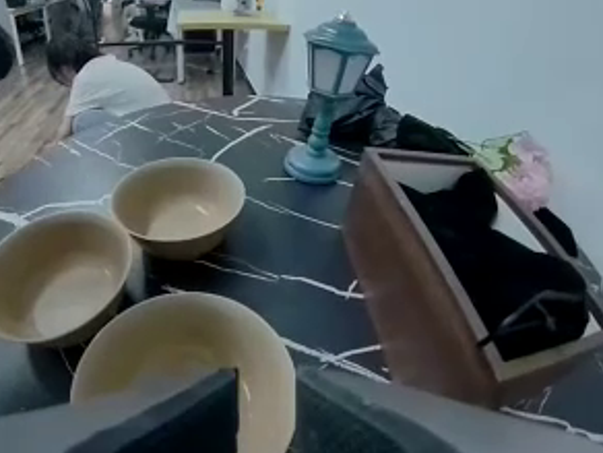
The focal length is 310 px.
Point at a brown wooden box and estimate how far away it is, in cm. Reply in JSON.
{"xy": [422, 313], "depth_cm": 17.1}
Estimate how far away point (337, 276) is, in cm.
27.2
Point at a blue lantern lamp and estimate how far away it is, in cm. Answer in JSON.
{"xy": [343, 52], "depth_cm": 27.5}
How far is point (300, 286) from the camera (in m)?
0.260
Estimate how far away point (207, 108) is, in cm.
53.2
